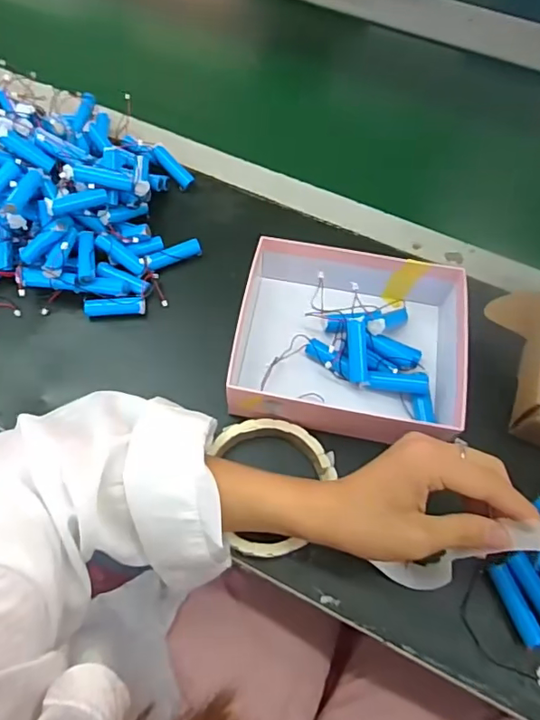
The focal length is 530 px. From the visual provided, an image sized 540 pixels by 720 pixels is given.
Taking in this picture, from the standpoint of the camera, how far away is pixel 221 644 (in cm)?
49.5

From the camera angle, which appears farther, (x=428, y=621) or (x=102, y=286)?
(x=102, y=286)

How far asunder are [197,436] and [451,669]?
21.6 centimetres

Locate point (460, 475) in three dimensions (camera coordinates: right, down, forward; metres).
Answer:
(0.103, 0.062, 0.294)

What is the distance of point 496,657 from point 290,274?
12.22 inches

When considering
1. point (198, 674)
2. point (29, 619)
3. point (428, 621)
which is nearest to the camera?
point (29, 619)

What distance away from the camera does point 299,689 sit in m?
0.496

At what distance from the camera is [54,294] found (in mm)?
447

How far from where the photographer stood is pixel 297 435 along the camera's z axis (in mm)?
391

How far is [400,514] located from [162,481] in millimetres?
139

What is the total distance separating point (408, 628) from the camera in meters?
0.355

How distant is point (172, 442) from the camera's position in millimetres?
334

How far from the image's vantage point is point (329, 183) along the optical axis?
166.2 centimetres

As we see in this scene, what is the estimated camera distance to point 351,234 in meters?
0.489

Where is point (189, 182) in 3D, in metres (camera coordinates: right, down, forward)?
(-0.078, -0.173, 0.503)

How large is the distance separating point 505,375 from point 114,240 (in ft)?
1.142

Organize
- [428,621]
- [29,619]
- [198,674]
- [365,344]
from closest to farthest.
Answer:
[29,619] < [428,621] < [365,344] < [198,674]

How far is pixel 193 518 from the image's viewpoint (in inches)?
12.62

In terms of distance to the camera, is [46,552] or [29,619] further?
[46,552]

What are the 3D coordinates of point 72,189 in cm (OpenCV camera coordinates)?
(-17.4, -15.0, 45.2)

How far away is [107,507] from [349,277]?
261 mm

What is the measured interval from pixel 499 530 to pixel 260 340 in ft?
0.739
